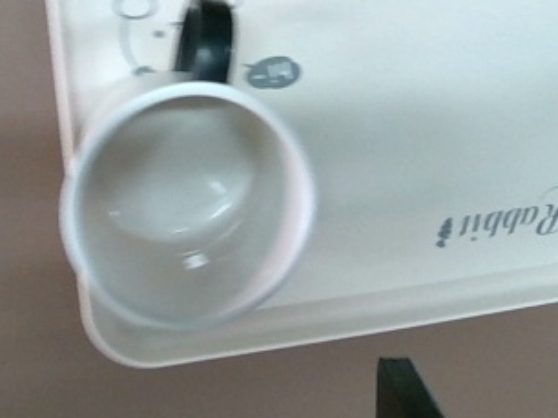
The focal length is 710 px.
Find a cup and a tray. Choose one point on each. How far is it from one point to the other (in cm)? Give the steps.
Cup: pixel (188, 194), depth ≈ 34.5 cm
Tray: pixel (449, 46), depth ≈ 36.4 cm
Gap across the image ≈ 15.3 cm
Depth gap = 36.4 - 34.5 = 1.9 cm
Distance = √(gap across the image² + depth gap²) = √(15.3² + 1.9²) = 15.4 cm
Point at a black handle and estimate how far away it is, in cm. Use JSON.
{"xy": [208, 24], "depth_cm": 27.5}
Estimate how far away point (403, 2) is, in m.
0.356
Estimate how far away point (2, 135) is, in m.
0.330
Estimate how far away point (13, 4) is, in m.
0.322
